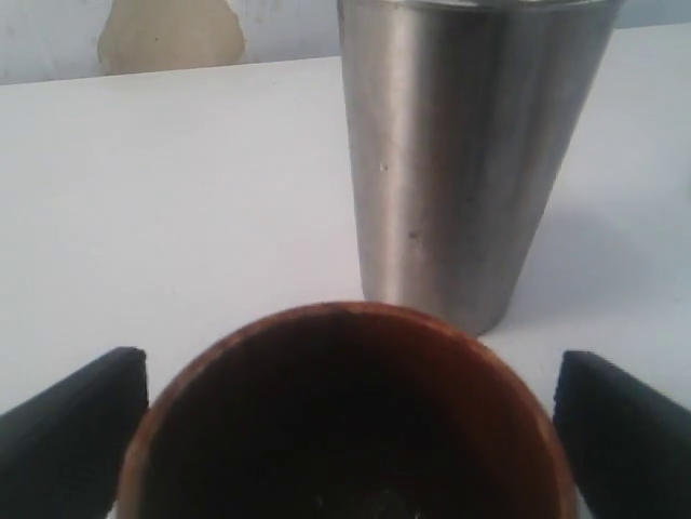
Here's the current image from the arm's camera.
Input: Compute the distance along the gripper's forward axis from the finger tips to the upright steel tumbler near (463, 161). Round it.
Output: Close to 4 centimeters.
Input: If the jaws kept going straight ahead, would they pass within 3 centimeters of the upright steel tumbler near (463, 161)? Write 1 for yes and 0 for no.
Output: 0
